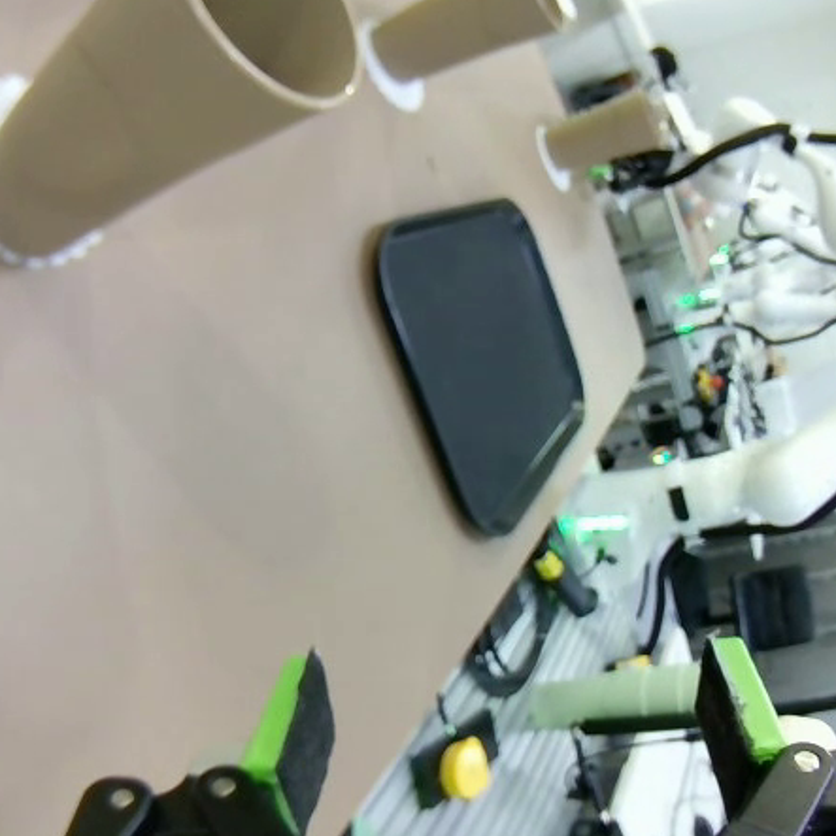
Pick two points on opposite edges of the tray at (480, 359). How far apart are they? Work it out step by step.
Physical size ≈ 26.4 cm
Edge pixels: (437, 213), (534, 495)
Size in the image = √((534 - 437)² + (495 - 213)²) = 298 px
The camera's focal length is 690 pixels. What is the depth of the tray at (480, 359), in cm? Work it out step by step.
Depth = focal length × physical size / size in the image = 690 × 26.4 / 298 = 61.1 cm
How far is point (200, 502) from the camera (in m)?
0.317
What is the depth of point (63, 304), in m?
0.268
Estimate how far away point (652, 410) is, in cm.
264.7
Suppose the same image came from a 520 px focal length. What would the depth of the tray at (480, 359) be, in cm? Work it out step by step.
Depth = focal length × physical size / size in the image = 520 × 26.4 / 298 = 46.1 cm
